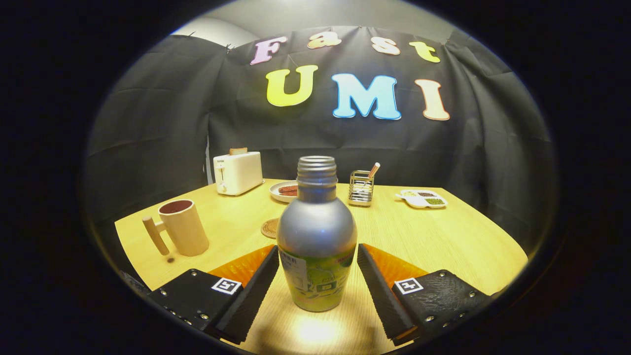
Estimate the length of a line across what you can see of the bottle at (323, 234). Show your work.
Real size ≈ 5.6 cm
Endpoints: (277, 234), (357, 234)
Apparent size = 357 − 277 = 80 px
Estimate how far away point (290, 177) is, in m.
0.860
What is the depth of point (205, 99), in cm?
83.7
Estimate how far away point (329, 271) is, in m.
0.102
